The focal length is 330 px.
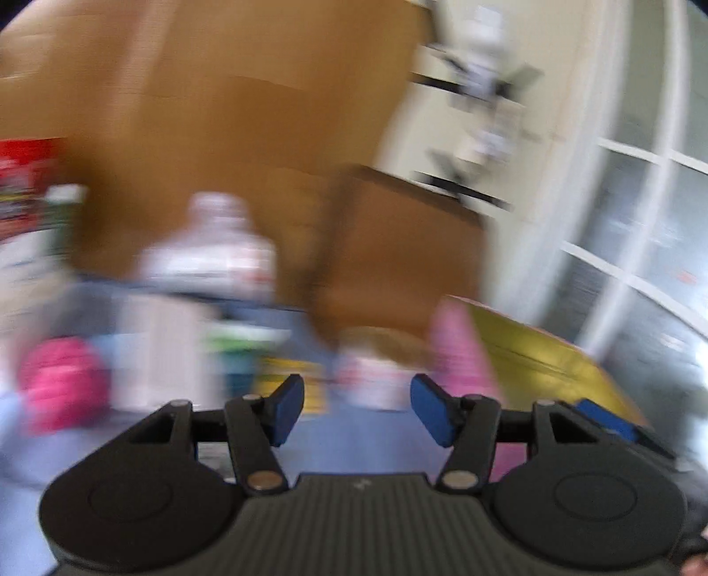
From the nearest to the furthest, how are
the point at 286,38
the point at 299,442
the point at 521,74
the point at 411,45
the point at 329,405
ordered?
the point at 299,442
the point at 329,405
the point at 286,38
the point at 411,45
the point at 521,74

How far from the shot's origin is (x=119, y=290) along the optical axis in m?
0.338

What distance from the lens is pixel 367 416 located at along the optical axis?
297 millimetres

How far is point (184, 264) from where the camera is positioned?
0.366 metres

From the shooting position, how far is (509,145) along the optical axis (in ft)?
1.859

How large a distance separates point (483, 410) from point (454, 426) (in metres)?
0.010

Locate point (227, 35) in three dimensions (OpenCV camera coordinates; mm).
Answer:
(-189, -371, 316)

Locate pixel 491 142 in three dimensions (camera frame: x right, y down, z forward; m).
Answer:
(0.214, -0.263, 0.468)

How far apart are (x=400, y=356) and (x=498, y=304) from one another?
0.526 m

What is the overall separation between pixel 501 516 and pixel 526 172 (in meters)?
0.735

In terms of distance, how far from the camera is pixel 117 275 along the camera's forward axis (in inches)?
16.11

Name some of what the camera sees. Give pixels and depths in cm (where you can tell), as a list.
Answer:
- white plastic bottle (213, 248): 38.3 cm
- wooden cabinet (199, 111): 36.2 cm
- brown cardboard box (398, 248): 53.4 cm
- window (642, 231)
- red package (27, 182)

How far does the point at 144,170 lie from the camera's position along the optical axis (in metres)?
0.369

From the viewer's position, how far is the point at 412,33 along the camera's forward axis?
1.301 feet

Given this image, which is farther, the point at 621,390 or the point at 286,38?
the point at 621,390

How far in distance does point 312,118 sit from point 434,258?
12.28 inches

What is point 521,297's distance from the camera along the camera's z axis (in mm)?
730

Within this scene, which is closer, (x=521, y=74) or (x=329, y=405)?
(x=329, y=405)
